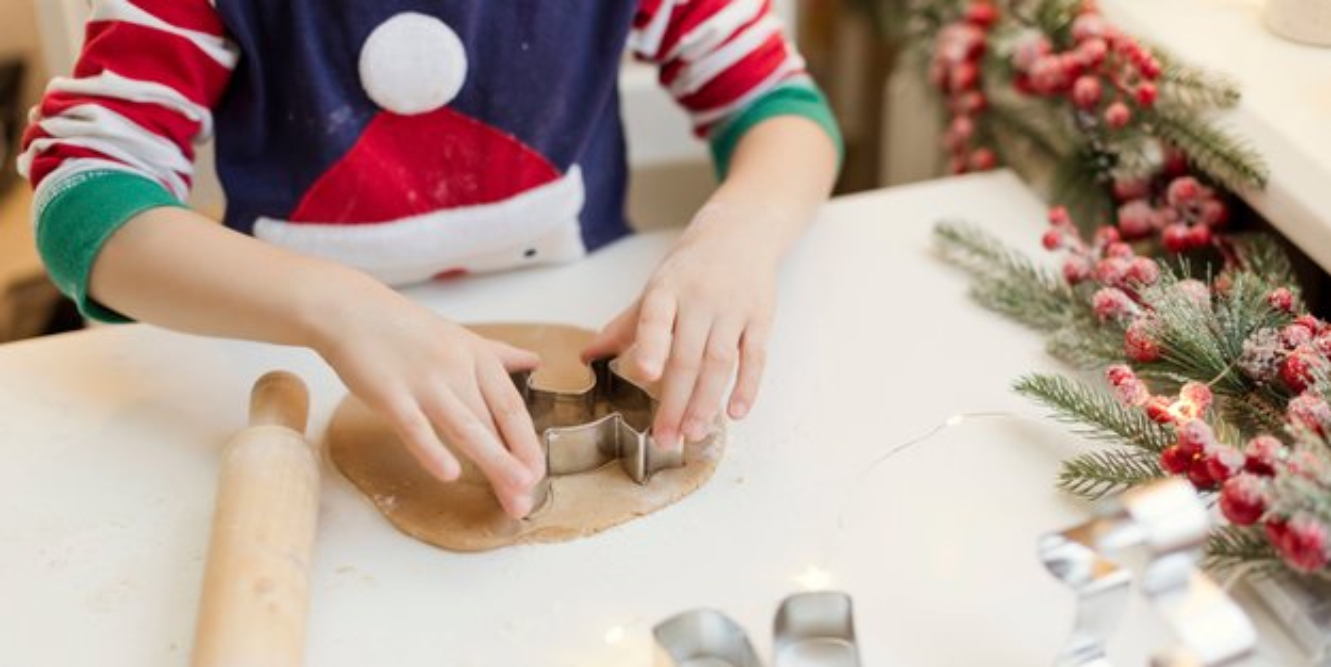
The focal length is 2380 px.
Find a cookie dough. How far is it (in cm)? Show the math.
Pixel: (471, 491)
Endpoints: (339, 469), (718, 461)
Span in pixels = √((718 - 339)² + (469 - 461)²) = 379 px
Actual span ≈ 19.8 cm
Depth = focal length · actual span / span in pixels = 2380 · 19.8 / 379 = 124.3 cm
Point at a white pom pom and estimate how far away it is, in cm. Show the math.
Pixel: (412, 64)
Endpoints: (360, 71), (465, 58)
Span in pixels = √((465 - 360)² + (71 - 58)²) = 106 px
Actual span ≈ 6.1 cm
Depth = focal length · actual span / span in pixels = 2380 · 6.1 / 106 = 137.0 cm
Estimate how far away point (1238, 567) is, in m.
1.163
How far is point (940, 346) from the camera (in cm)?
136.2
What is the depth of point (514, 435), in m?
1.206
